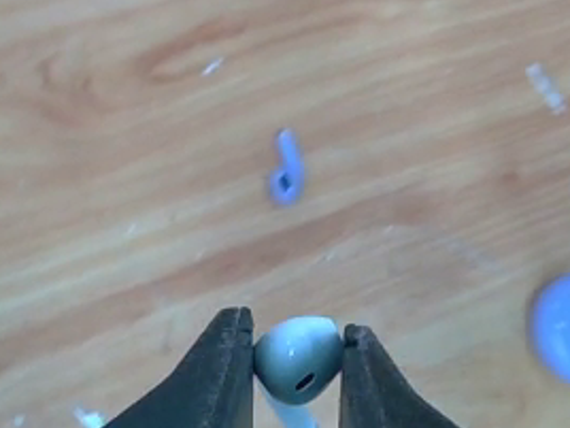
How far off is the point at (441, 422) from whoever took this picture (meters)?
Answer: around 0.096 meters
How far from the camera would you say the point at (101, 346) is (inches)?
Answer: around 13.4 inches
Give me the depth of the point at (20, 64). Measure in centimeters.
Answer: around 35.8 centimeters
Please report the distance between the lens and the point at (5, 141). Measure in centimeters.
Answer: around 35.1 centimeters
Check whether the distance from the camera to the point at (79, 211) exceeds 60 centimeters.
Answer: no
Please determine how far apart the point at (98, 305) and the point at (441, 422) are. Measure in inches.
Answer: around 10.4 inches
